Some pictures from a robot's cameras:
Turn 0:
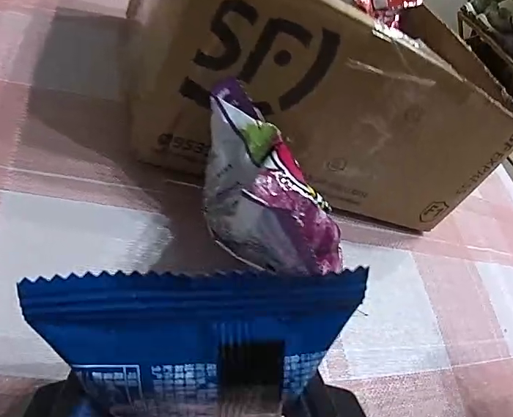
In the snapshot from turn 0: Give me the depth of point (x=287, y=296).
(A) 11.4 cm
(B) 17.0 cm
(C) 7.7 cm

C

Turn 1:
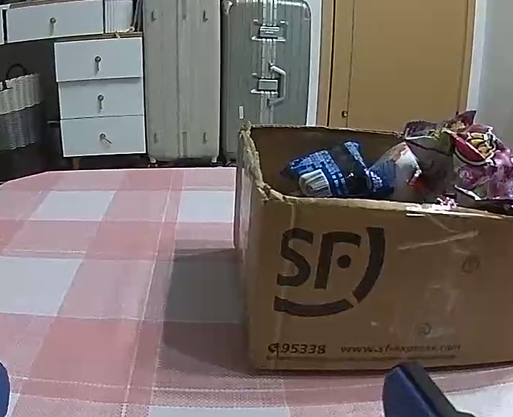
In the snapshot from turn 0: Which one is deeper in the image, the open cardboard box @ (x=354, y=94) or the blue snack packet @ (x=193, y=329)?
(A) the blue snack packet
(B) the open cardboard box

B

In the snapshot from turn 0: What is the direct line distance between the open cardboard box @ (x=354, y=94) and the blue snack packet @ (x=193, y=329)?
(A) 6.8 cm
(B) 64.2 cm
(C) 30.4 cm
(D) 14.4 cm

D

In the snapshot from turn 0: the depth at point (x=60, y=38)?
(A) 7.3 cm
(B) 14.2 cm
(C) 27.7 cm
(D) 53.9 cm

C

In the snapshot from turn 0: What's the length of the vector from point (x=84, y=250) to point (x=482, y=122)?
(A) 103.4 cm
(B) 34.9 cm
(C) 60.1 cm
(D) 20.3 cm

D

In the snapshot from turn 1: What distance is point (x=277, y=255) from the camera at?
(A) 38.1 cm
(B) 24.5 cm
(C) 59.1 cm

B

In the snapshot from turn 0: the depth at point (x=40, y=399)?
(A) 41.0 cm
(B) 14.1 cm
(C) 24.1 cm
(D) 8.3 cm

D

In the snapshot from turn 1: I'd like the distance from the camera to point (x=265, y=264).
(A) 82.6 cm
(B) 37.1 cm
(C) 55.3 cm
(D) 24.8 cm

D

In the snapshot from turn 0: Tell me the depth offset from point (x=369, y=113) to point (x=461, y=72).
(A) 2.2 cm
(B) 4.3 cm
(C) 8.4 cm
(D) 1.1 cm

C

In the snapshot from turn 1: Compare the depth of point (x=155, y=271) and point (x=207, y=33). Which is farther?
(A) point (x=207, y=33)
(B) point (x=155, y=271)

A

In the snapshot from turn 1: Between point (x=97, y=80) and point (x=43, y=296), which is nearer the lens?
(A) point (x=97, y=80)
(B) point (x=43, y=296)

B

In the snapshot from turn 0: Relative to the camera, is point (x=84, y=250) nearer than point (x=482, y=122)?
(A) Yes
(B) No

A

